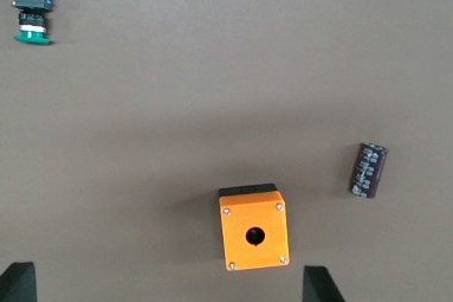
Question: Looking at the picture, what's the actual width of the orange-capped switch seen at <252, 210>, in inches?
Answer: 2.8

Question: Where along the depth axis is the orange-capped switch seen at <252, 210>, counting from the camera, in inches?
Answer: 20.0

